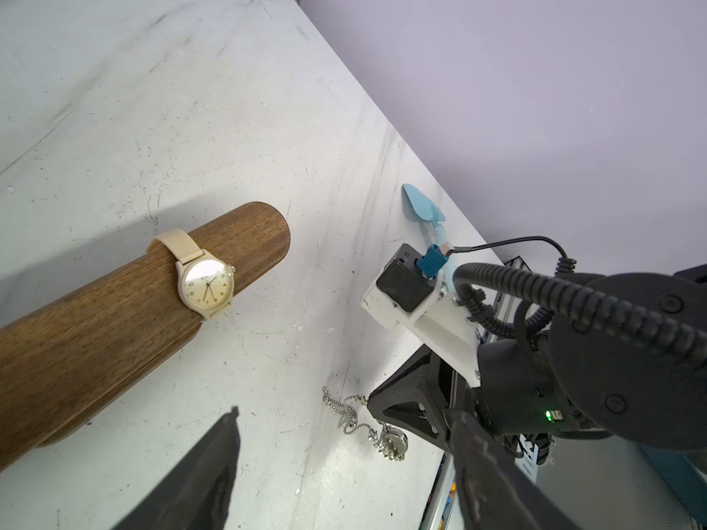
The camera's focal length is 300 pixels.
how far away is the pocket watch located at (392, 442) from the camera in this shot
~0.285 m.
Which sits closer to the camera, the cream watch located at (206, 287) or pixel (361, 505), in this frame?
The cream watch located at (206, 287).
I need to know which is nearer the camera, pixel (176, 484) or pixel (521, 58).
Pixel (176, 484).
Can you see whether pixel (566, 236) or pixel (585, 127) is farther from the camera?
Pixel (566, 236).
From the camera, how far is pixel (484, 132)?
~0.571 m.
Give me the range from the camera to pixel (437, 55).
~0.552 m.
